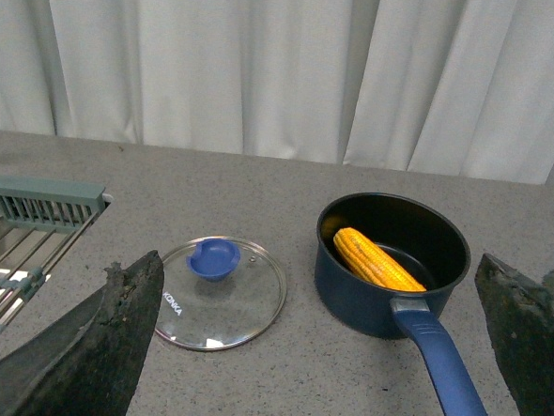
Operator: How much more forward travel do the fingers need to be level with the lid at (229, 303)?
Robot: 23.2 centimeters.
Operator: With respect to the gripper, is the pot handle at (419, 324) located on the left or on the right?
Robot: Right.
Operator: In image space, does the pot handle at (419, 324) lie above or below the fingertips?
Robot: Below.
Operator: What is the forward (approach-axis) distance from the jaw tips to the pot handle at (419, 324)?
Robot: 14.2 centimeters.
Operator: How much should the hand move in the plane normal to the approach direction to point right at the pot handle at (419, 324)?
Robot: Right 10.7 centimeters and down 18.7 centimeters.
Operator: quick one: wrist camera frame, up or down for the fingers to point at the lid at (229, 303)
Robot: Down.
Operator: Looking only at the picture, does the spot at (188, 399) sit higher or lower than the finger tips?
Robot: Lower.
